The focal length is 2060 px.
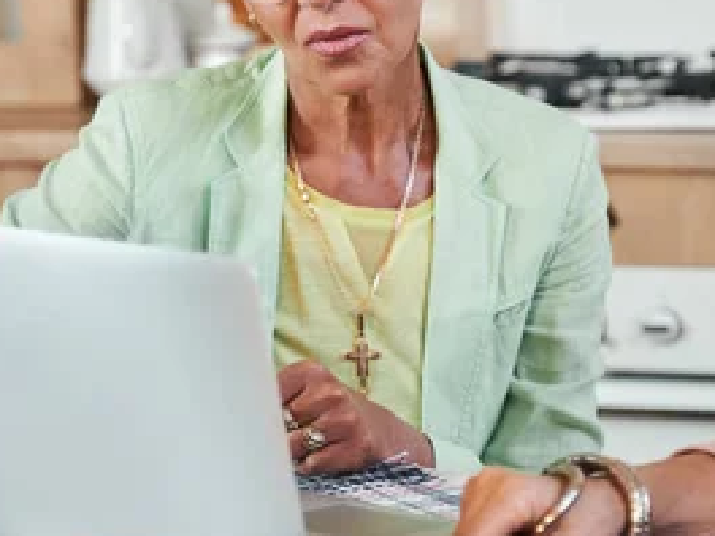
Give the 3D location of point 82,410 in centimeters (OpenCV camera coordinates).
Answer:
(-16, 8, 120)

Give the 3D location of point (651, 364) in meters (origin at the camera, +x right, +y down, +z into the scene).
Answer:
(0.39, 0.13, 2.75)

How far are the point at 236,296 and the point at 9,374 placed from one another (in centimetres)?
23

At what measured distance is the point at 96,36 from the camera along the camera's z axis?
3209mm

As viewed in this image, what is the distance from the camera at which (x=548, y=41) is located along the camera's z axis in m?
3.34

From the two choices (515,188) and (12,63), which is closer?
(515,188)

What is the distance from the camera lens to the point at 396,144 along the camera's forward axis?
1.98m

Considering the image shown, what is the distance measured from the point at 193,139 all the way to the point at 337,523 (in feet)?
2.13

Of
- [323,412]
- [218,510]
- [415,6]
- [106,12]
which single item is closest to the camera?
[218,510]

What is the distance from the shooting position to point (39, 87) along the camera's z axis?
3.31 metres

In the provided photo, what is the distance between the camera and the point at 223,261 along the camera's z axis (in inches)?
42.2

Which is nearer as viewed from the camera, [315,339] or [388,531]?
[388,531]

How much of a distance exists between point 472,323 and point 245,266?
847mm

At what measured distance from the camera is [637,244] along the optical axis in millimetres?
2732

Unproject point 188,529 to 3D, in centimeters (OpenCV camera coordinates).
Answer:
(-10, 15, 119)

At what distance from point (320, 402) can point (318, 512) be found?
6.4 inches

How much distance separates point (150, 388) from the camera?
1154 mm

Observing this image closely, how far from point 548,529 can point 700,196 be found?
1483mm

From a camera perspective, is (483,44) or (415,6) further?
(483,44)

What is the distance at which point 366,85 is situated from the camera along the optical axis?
189 cm

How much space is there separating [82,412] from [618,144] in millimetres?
1587

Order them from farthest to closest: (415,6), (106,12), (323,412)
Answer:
(106,12)
(415,6)
(323,412)

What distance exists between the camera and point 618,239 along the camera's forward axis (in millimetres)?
2739
